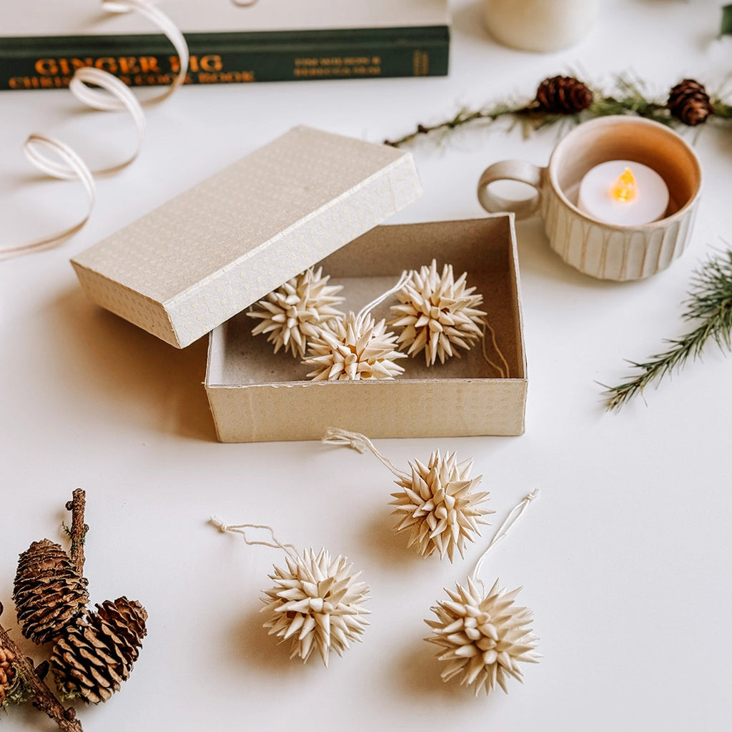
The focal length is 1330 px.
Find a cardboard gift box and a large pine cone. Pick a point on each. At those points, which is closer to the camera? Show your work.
Cardboard gift box: pixel (349, 247), depth ≈ 56.4 cm
Large pine cone: pixel (48, 591), depth ≈ 46.6 cm
Compare the depths: 46.6 < 56.4
Closer: large pine cone
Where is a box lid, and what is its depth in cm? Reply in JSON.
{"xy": [244, 232], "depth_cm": 52.3}
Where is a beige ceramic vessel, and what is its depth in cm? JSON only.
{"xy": [587, 231], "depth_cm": 54.6}
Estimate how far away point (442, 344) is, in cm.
53.6
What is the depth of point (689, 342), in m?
0.546
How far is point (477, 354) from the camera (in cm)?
54.5
